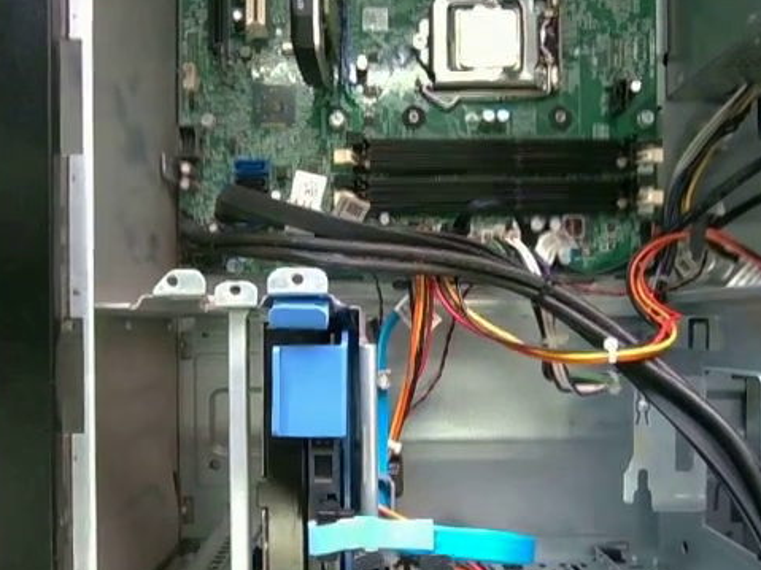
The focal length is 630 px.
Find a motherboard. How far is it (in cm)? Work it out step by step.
Position in the image: (431, 86)
Endpoints: (180, 108), (656, 108)
Apparent size = 656 − 180 = 476 px
Physical size ≈ 24.4 cm
Distance from the camera = focal length × physical size / apparent size = 630 × 24.4 / 476 = 32.3 cm
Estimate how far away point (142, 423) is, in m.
0.274
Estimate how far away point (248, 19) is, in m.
0.308
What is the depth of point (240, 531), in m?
0.185
